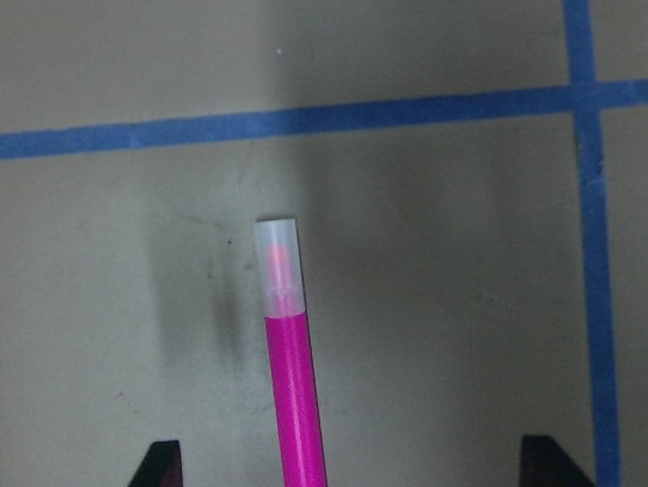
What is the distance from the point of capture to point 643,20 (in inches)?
8.32

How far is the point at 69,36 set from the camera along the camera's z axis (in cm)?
20.4

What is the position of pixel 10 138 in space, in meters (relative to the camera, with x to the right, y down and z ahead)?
(-0.118, -0.040, 0.205)

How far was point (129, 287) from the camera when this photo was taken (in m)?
0.21

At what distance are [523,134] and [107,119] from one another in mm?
156

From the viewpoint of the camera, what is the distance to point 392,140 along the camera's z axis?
21.0 centimetres

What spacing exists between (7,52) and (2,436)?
147 mm

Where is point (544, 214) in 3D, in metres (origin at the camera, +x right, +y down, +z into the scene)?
(0.083, -0.011, 0.213)

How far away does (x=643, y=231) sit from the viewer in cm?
21.5

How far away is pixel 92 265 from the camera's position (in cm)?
20.9

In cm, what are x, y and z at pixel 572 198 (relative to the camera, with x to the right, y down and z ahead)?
(9.4, -1.7, 21.3)

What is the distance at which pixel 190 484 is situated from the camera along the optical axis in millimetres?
216

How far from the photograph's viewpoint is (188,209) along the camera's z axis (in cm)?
20.9

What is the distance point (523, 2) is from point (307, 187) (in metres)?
0.10

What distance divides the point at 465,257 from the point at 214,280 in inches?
3.79

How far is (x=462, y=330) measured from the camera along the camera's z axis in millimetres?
215

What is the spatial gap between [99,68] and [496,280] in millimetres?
169

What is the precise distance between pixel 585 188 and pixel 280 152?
116 mm
